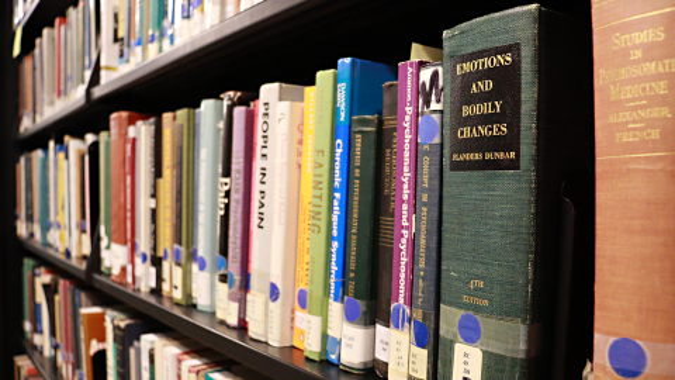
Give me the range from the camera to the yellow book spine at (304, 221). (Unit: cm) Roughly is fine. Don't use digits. Fifty-five centimetres
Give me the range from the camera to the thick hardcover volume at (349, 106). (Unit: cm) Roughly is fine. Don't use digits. Fifty centimetres
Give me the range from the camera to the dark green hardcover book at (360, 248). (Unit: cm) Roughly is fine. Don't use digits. Forty-nine centimetres
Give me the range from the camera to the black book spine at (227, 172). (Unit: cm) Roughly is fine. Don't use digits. Sixty-four centimetres
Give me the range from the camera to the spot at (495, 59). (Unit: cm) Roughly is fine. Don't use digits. Forty centimetres
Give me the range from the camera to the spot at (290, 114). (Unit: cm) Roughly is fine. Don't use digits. Fifty-six centimetres
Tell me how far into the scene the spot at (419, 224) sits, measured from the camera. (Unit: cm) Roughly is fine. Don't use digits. Forty-four centimetres
